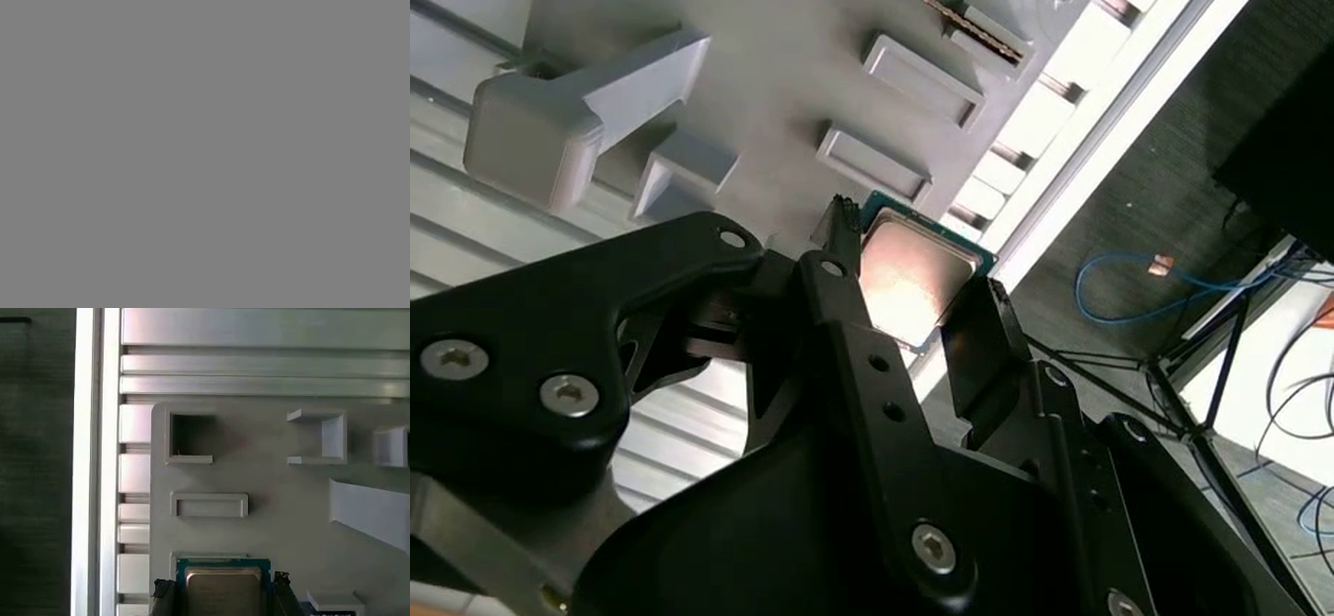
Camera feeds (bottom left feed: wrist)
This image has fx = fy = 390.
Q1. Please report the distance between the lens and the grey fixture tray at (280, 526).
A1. About 31.0cm.

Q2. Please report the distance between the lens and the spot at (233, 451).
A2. About 30.9cm.

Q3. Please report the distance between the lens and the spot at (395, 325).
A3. About 31.6cm.

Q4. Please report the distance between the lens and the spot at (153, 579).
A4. About 30.8cm.

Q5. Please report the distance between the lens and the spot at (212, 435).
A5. About 30.8cm.

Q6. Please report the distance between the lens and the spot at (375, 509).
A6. About 23.8cm.

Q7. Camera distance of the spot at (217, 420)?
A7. 30.8cm or so.

